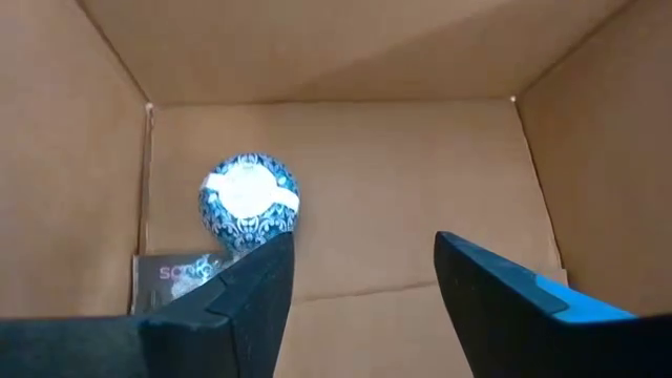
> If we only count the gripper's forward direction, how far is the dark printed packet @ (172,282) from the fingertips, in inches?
3.7 in forward.
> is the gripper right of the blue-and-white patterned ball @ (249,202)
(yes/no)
yes
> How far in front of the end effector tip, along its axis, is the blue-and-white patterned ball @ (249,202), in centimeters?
About 8.6 cm along the axis.
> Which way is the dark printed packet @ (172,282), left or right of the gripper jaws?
Left for the dark printed packet @ (172,282).
